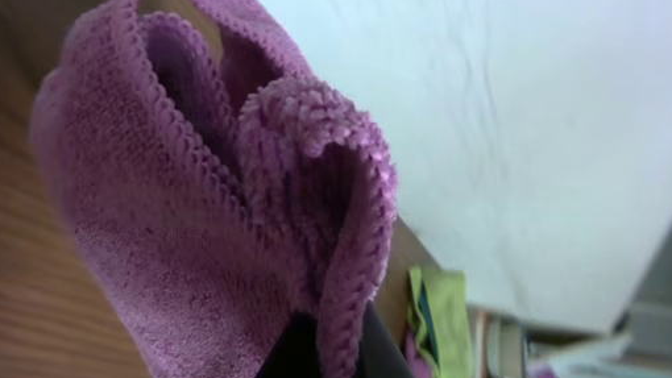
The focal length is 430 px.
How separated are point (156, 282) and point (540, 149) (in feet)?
1.519

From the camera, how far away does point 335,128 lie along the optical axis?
0.073m

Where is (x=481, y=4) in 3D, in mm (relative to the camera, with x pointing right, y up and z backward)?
(109, 138, -315)

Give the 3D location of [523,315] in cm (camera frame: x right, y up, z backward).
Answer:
(58.5, -39.3, -135.0)

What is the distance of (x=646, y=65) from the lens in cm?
34.6

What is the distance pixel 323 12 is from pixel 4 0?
218 millimetres

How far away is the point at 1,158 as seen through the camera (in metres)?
0.177

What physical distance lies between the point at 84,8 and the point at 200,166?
0.552 ft

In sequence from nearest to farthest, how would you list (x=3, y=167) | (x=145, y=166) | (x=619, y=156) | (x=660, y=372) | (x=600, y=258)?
(x=145, y=166)
(x=3, y=167)
(x=619, y=156)
(x=600, y=258)
(x=660, y=372)

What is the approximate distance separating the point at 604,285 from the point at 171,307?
1.042 m

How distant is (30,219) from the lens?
0.619ft

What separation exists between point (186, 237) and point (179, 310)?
0.082 ft

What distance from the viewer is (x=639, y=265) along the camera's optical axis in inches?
31.16

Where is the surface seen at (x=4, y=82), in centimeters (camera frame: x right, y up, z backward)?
(-14.2, 4.6, -17.7)

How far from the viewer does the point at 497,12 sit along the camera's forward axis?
319mm

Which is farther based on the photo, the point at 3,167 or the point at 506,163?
the point at 506,163

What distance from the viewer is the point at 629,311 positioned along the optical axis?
131.5 cm

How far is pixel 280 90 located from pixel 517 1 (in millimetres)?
295

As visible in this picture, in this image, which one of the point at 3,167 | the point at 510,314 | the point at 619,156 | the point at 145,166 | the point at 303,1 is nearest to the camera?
the point at 145,166

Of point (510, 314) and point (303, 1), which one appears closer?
point (303, 1)

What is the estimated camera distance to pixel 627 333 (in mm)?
1356

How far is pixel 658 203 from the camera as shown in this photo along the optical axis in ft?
1.838
